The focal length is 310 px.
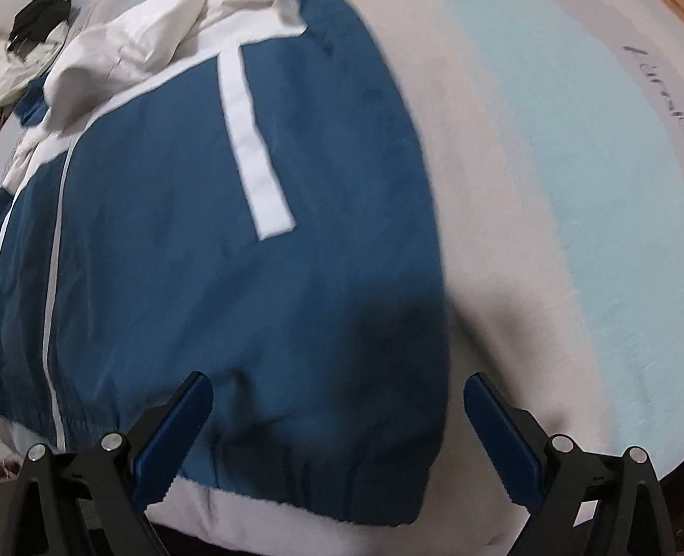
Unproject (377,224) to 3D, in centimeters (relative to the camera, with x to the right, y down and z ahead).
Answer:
(1.7, -2.6, 15.4)

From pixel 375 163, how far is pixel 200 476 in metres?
0.201

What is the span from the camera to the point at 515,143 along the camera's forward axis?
0.165 metres

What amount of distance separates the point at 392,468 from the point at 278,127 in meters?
0.201

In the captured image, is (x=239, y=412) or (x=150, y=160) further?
(x=150, y=160)

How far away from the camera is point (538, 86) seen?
0.554 feet

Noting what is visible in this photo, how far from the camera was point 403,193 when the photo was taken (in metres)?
0.156

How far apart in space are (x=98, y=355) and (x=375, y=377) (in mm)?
180

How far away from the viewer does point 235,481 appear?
139mm

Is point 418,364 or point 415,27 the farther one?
point 415,27

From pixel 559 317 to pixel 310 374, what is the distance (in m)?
0.136

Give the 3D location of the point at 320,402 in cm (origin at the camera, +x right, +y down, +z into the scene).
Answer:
(-1.0, 5.9, 14.2)

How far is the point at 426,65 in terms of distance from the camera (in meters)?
0.187

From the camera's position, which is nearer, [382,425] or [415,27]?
[382,425]

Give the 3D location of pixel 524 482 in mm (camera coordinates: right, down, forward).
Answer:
(49, 54, 61)

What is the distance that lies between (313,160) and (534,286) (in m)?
0.139

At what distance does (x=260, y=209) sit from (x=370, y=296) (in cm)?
8.0

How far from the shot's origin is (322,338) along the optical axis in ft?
0.491

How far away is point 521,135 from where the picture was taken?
0.543 feet

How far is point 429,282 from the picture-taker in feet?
0.481

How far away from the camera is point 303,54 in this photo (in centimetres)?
18.8
